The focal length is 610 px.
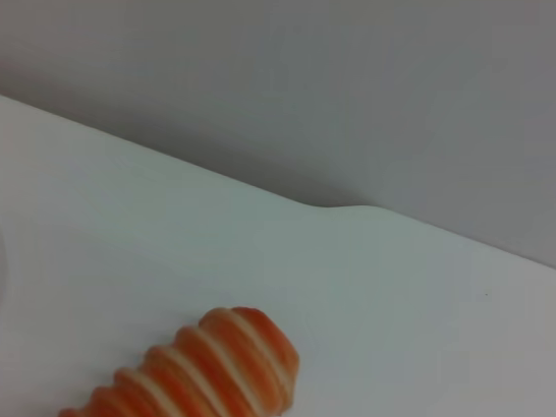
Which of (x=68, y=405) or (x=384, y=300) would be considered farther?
(x=384, y=300)

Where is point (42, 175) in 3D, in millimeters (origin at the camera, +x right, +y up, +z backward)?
(-145, 20, -380)

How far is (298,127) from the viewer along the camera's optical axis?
40.9 centimetres

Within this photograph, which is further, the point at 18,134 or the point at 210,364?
the point at 18,134

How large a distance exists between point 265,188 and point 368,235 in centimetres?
8.6

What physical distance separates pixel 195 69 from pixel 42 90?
0.124 metres

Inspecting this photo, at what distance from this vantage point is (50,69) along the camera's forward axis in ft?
1.410

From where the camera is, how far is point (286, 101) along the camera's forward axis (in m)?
0.396

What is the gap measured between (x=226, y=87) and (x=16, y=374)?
0.694ft

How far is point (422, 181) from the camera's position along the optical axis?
1.351 ft

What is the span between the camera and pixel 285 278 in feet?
1.232

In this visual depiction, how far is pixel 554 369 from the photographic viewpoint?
14.92 inches

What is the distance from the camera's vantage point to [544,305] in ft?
1.362

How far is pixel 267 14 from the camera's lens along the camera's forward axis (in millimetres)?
359

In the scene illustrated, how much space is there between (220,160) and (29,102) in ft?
0.485

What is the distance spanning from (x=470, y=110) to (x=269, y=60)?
0.124 meters

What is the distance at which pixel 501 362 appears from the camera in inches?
14.67

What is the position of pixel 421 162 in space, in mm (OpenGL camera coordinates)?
(92, 30, -400)

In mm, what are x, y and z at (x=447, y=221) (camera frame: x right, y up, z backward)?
(118, -9, -433)

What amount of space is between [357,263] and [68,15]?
0.245 metres
